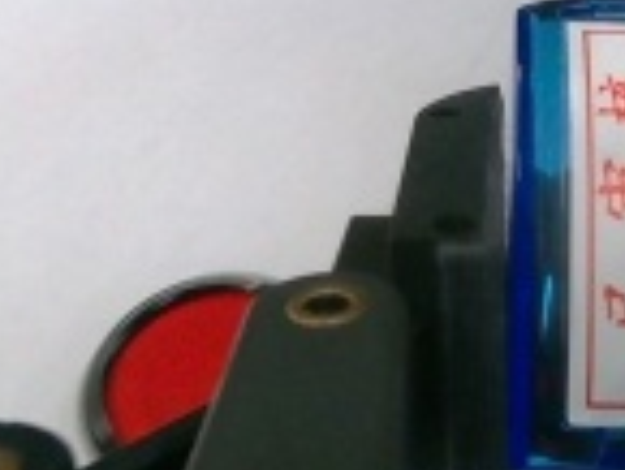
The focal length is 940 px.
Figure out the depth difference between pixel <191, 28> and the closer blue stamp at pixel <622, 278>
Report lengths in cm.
about 28.4 centimetres
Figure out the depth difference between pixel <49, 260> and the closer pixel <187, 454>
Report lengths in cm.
about 22.7 centimetres
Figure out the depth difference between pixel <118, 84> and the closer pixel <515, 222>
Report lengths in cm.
about 26.4 centimetres
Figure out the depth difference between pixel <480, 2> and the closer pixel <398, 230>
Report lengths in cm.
about 28.2 centimetres
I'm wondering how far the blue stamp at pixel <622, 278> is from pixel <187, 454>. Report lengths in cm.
about 4.4 centimetres
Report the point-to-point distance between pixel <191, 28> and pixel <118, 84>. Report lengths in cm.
about 3.7 centimetres
